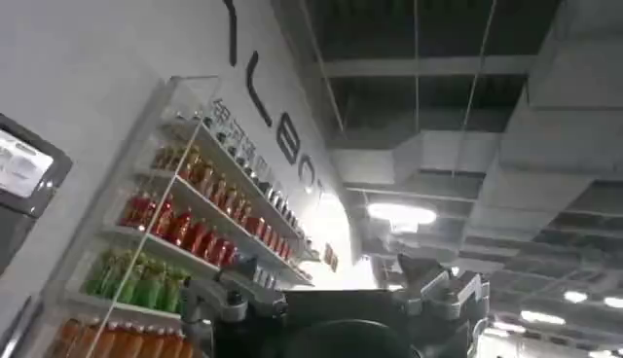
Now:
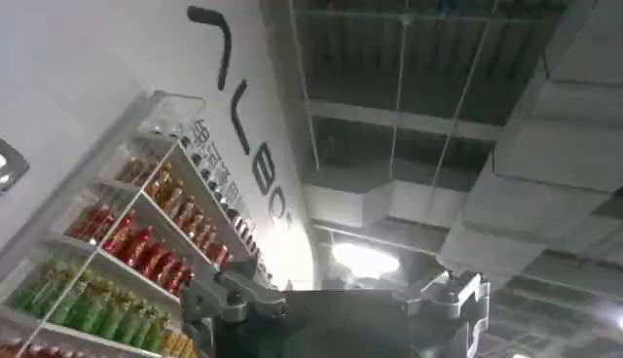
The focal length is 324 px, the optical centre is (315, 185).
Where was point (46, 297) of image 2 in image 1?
[111, 281]
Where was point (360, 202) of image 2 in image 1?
[390, 159]
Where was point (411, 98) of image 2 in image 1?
[430, 42]
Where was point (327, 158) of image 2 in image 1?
[350, 119]
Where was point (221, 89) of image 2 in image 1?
[233, 64]
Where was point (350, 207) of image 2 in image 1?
[381, 166]
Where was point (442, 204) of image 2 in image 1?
[475, 149]
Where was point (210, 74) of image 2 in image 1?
[221, 50]
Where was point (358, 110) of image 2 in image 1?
[376, 63]
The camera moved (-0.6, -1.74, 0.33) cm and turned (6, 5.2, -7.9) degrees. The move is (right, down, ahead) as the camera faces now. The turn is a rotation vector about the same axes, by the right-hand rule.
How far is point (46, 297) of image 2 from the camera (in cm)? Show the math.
In image 1: (111, 281)
Lens distortion: small
With the camera's turn undone = (111, 281) rotated by (-6, -5.2, 7.9) degrees = (44, 293)
Shift in y = 293 - 297 = -4 px, too small to triangulate
Depth ≈ 126.4 cm
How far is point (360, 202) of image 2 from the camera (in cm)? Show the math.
In image 1: (390, 159)
Lens distortion: small
With the camera's turn undone = (390, 159) rotated by (-6, -5.2, 7.9) degrees = (360, 201)
Shift in y = 201 - 202 = -1 px, too small to triangulate
Depth ≈ 495.0 cm
